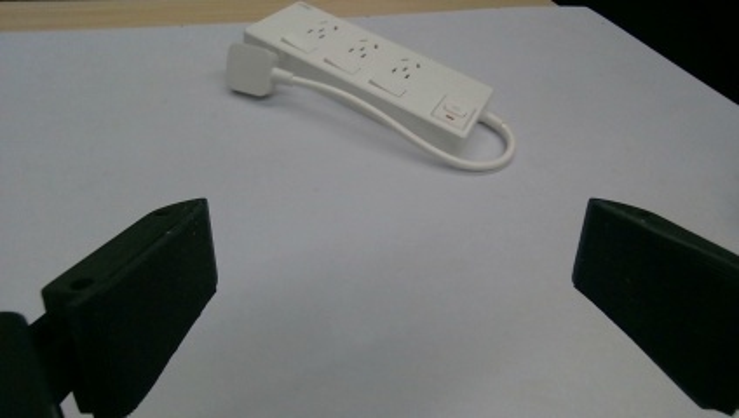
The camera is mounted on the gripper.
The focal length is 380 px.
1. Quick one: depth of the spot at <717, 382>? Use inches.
Approx. 2.6 in.
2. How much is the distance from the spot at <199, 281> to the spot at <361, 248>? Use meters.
Approx. 0.157 m.
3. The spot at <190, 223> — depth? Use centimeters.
Approx. 8.0 cm.
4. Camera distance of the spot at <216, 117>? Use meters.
Approx. 0.287 m.
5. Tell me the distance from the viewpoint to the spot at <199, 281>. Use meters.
Approx. 0.083 m.
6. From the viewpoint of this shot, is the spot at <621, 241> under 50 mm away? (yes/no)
No.
